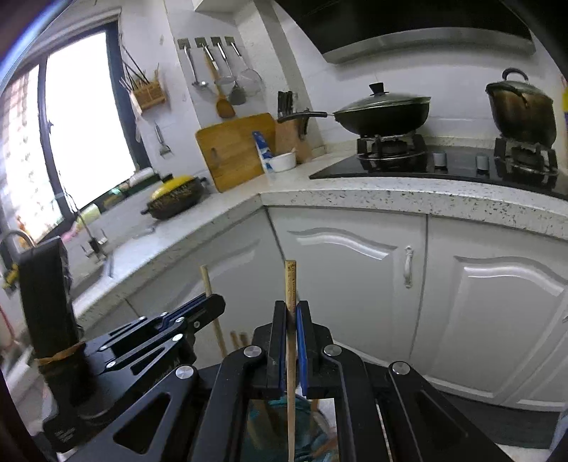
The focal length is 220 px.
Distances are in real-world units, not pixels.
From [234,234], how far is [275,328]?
522 millimetres

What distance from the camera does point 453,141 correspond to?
1.839ft

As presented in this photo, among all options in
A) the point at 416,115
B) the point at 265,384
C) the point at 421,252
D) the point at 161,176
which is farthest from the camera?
the point at 161,176

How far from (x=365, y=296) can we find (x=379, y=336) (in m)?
0.172

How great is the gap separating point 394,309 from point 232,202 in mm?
532

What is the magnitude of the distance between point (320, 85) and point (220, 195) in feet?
2.290

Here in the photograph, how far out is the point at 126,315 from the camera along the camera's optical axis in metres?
0.401

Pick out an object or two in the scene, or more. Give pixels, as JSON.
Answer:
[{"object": "sink tap", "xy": [12, 231]}, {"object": "cup", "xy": [320, 434]}]

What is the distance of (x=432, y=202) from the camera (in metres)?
0.294

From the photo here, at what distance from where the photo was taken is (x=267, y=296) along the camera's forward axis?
0.722m

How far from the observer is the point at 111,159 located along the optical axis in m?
0.760

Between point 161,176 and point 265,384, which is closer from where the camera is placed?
point 265,384

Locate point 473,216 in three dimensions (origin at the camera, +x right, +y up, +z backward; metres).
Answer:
(0.296, 0.057, -0.249)

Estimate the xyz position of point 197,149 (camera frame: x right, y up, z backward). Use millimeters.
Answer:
(-417, 483, -886)

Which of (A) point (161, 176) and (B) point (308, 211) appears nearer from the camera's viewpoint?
(B) point (308, 211)

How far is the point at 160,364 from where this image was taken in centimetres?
8.8

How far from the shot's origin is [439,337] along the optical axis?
441 millimetres

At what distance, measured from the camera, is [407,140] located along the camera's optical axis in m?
0.533
